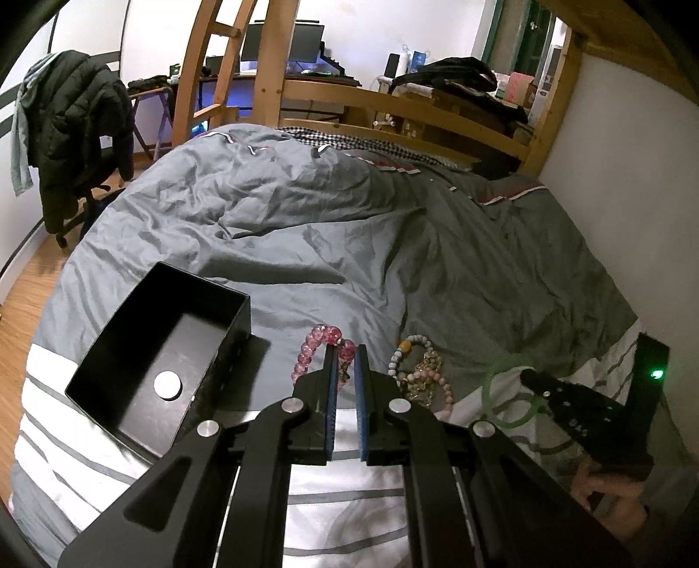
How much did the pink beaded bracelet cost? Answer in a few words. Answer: Can't tell from the photo.
How far does the spot at 564,389 lie from the point of view of this shot, in centimetres? Answer: Depth: 18.0 cm.
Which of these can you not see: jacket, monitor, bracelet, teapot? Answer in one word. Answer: Teapot
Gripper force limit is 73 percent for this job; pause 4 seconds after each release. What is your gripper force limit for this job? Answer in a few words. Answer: 73 percent
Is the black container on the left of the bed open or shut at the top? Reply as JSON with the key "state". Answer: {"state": "open"}
If I'm looking through this camera, how far away is the spot at 280,143, in centimetres? Answer: About 42.4 cm.
Depth reading at the point located at 144,371, in centimetres? Answer: The depth is 21.5 cm.
